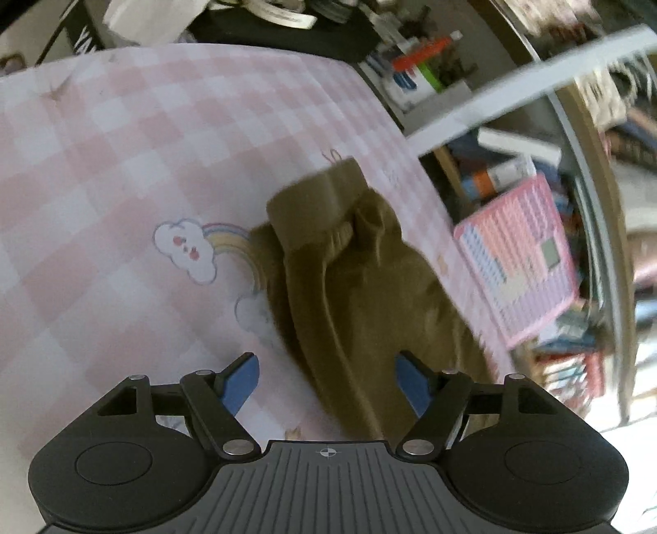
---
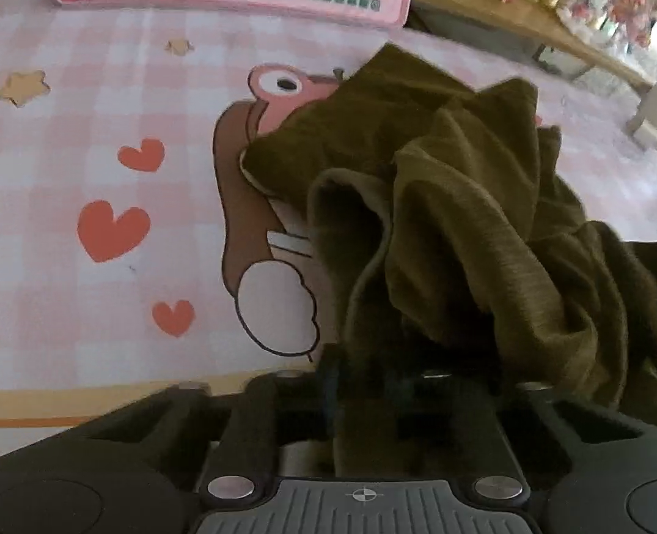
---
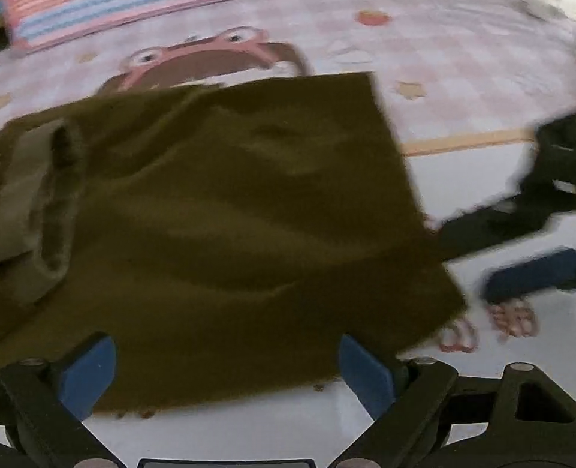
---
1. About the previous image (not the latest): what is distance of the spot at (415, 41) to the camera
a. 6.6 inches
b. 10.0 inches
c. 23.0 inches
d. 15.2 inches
d
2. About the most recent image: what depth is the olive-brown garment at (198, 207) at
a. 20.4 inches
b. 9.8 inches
b
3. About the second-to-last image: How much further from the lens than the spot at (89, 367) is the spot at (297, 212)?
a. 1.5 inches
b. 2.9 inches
b
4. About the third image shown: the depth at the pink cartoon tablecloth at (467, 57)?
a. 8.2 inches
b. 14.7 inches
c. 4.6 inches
b
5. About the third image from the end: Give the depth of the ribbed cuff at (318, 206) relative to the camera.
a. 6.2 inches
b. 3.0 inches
a
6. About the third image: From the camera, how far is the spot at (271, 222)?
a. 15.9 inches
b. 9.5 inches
b
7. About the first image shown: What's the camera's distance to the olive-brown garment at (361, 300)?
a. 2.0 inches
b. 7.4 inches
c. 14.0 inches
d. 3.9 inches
b
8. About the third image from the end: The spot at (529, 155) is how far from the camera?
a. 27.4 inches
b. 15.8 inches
b
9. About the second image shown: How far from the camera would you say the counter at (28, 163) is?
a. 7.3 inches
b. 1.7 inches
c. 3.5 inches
a
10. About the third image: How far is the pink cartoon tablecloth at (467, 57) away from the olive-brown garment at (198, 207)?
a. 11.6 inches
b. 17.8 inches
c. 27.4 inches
a
